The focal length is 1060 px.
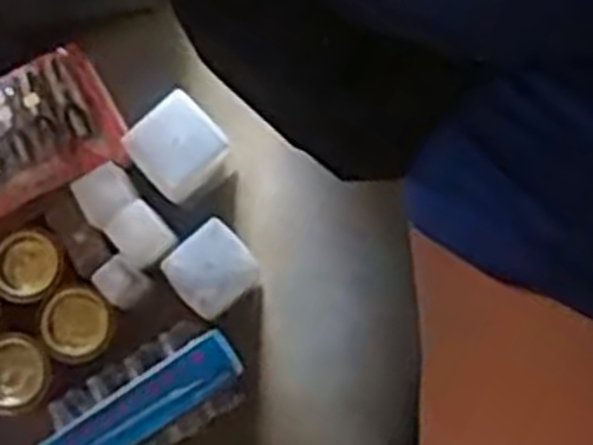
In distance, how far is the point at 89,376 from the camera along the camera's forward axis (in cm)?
77.9

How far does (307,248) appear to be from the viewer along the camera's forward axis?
0.832m

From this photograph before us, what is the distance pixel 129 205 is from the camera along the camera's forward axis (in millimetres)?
756

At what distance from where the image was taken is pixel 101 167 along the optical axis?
0.759 m

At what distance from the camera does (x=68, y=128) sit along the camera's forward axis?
77.5cm

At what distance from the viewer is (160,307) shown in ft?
2.598

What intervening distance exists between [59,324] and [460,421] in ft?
1.466

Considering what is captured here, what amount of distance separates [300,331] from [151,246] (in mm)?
139

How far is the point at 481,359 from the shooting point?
41.7cm

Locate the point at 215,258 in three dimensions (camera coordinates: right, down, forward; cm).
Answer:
(-5.8, 2.6, 77.1)

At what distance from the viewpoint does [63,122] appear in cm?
77.4

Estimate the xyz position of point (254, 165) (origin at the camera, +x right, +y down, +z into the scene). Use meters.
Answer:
(-0.034, -0.046, 0.841)

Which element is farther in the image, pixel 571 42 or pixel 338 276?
pixel 338 276

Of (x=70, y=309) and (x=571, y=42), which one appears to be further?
(x=70, y=309)

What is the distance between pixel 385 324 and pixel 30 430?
0.277m

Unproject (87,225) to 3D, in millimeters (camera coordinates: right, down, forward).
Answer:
(-152, 2, 781)

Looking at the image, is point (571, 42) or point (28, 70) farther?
point (28, 70)

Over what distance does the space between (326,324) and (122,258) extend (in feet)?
0.546

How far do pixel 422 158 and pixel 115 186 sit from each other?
1.078ft

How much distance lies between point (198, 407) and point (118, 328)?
0.083 metres

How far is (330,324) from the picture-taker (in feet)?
2.693
